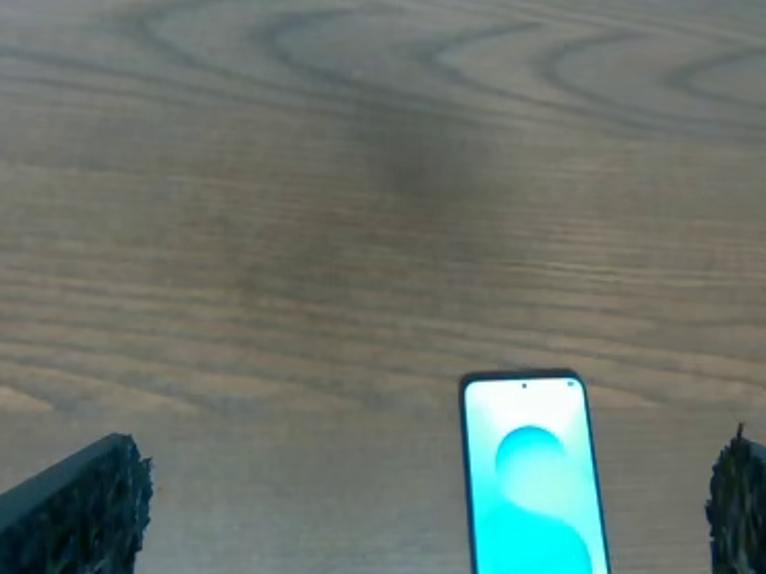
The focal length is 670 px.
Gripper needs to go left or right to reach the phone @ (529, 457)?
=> right
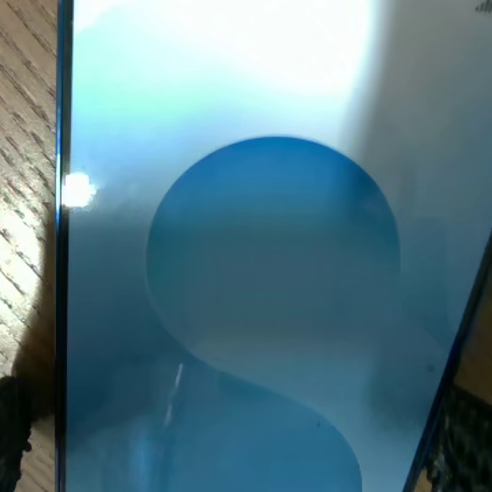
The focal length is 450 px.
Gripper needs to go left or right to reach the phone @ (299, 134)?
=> right
